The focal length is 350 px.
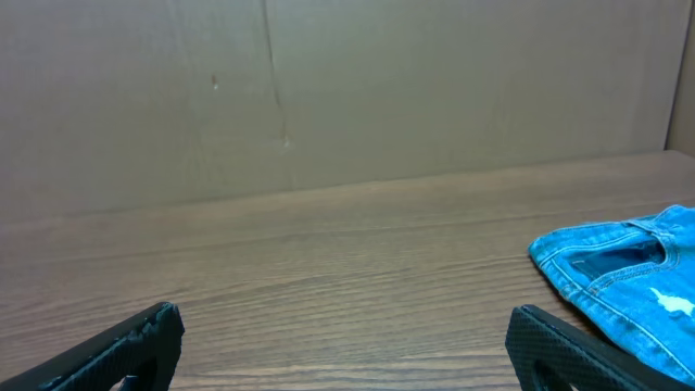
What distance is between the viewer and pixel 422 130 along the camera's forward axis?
60.6 centimetres

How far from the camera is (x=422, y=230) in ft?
1.554

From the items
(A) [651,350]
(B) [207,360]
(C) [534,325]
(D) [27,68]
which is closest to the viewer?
(C) [534,325]

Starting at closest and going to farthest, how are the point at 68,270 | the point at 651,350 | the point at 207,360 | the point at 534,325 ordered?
the point at 534,325, the point at 651,350, the point at 207,360, the point at 68,270

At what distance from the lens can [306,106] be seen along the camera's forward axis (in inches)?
23.21

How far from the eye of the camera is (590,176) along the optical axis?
56.0 centimetres

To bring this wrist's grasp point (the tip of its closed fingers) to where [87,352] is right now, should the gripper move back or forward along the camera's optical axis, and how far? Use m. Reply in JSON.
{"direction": "back", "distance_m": 0.030}

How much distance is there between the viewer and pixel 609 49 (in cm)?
55.6

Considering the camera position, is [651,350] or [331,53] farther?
[331,53]

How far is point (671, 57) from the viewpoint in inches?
22.03

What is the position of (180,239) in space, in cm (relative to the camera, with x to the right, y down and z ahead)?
(-24.8, 6.9, 53.3)

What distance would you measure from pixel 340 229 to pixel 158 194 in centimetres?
37.6

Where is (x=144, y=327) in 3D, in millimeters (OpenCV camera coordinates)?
(-45, 30, 79)

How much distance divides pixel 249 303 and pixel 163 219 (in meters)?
0.313

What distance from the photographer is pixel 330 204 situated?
0.579 metres

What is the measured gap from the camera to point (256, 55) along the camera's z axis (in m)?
0.558

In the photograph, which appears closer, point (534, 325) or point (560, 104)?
point (534, 325)

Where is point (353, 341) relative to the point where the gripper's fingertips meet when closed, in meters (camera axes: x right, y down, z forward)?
(0.008, 0.100, 0.226)

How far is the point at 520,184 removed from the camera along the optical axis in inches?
22.12

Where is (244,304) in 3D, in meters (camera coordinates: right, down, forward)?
(-0.109, 0.121, 0.384)

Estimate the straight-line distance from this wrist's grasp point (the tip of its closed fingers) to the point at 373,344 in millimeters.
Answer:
244

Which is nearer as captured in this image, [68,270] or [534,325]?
[534,325]

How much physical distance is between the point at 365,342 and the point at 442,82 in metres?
0.432

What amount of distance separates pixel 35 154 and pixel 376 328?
0.678m

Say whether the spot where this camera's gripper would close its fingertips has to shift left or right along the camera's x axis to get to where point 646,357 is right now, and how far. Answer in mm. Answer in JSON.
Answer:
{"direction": "right", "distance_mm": 208}

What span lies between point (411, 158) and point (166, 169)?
0.439 m

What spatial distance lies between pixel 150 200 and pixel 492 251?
0.594 m
